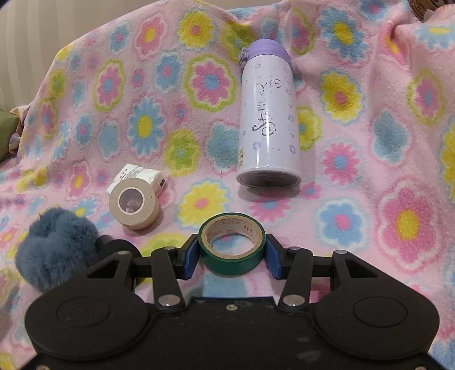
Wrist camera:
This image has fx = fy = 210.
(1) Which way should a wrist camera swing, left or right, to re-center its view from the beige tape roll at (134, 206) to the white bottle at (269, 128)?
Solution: right
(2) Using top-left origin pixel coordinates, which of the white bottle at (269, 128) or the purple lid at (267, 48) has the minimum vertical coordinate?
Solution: the purple lid
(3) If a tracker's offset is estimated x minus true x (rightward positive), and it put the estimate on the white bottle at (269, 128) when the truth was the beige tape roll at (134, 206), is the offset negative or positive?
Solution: positive
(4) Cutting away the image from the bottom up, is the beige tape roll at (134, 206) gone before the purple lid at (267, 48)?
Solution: yes
